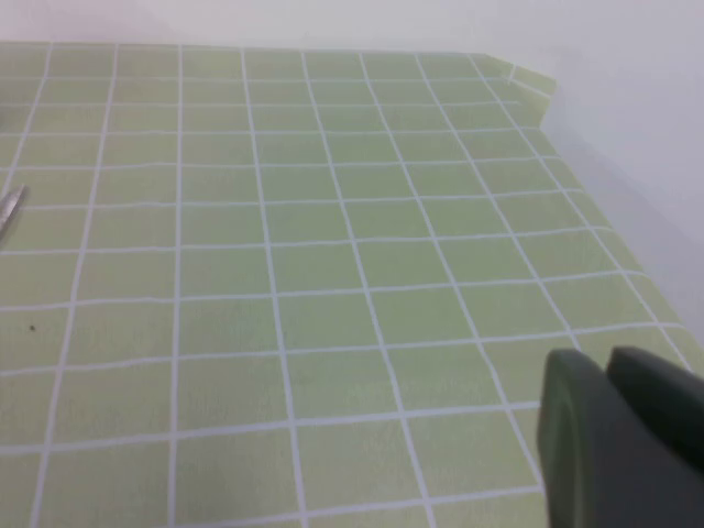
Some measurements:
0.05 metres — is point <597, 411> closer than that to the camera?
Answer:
no
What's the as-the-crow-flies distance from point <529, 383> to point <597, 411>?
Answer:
0.256 metres
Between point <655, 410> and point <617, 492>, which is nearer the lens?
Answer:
point <617, 492>
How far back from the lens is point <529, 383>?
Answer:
0.338 metres
